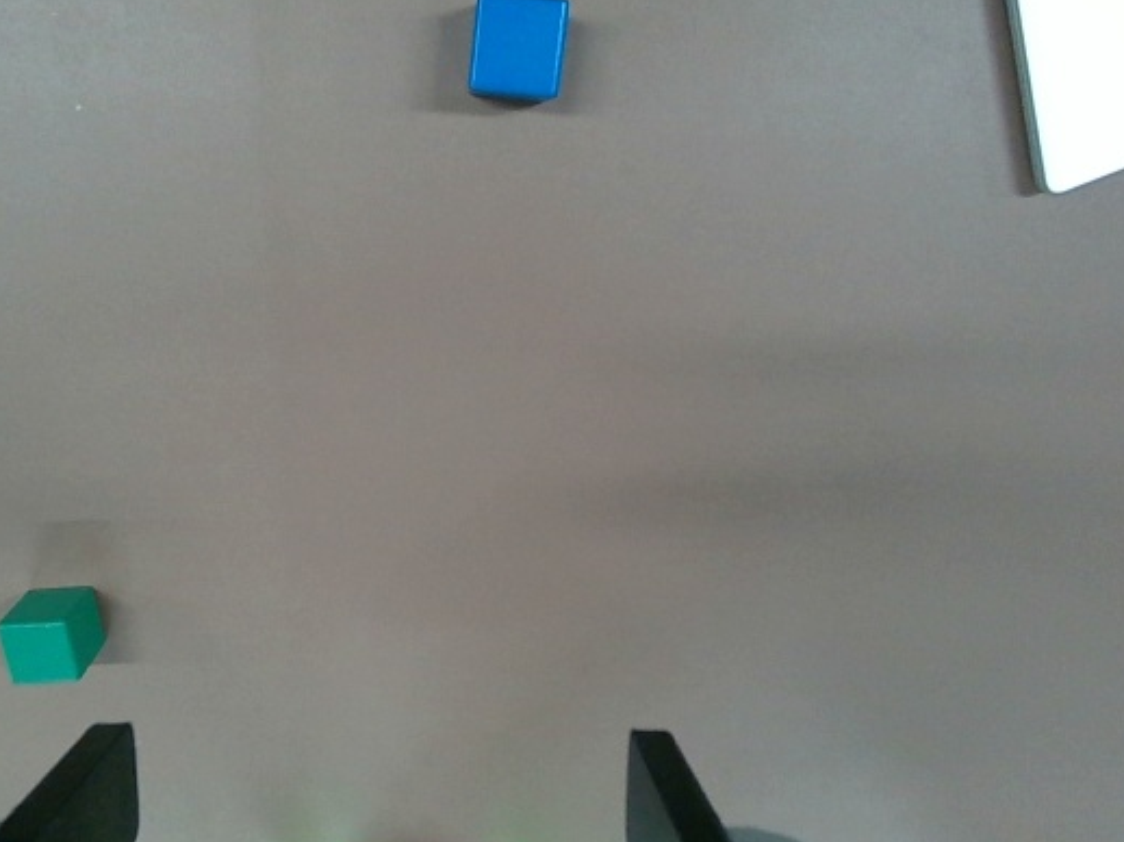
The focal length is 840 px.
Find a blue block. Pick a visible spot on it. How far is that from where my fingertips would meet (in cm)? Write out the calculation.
Where the fingertips would meet: at (390, 751), depth: about 16.4 cm
Blue block: at (519, 29), depth: about 44.8 cm
Forward = object depth - fingertip depth = 44.8 - 16.4 = 28.4 cm
Right of the fingertips: about 5.0 cm
Down from the fingertips: about -28.3 cm
Total distance = sqrt(forward^2 + right^2 + down^2) = sqrt(28.4^2 + 5.0^2 + (-28.3)^2) = 40.4 cm
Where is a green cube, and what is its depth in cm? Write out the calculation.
Location: (53, 632)
Opposite edges: (1, 639), (102, 630)
Size in pixels = sqrt((102 - 1)^2 + (639 - 630)^2) = 101 px
Real size: about 6.7 cm
Depth = focal length * real size / size in pixels = 840 * 6.7 / 101 = 55.7 cm
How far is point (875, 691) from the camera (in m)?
0.649
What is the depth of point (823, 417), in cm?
57.4
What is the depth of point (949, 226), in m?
0.532
